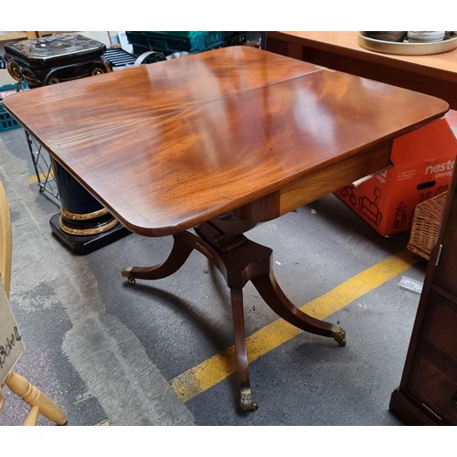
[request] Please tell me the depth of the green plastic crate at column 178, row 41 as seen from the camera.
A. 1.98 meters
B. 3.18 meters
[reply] B
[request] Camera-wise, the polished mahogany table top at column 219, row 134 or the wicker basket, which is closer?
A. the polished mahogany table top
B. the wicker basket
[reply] A
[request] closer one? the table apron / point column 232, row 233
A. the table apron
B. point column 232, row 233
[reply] A
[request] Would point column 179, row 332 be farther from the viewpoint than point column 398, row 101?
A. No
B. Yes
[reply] B
